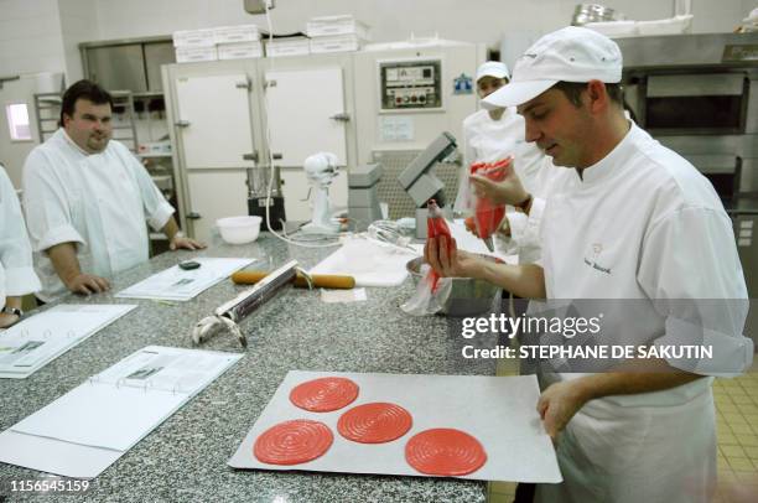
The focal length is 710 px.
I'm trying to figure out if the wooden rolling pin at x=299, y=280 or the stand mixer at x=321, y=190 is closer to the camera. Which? The nearer one is the wooden rolling pin.
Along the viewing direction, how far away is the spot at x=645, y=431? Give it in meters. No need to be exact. That's 1.65 m.
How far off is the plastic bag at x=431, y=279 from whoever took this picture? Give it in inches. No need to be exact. The depth is 75 in.
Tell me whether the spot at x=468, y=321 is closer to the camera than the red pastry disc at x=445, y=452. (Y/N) N
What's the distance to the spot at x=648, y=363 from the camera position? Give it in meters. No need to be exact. Approximately 1.60 m.
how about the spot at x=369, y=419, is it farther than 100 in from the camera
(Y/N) N
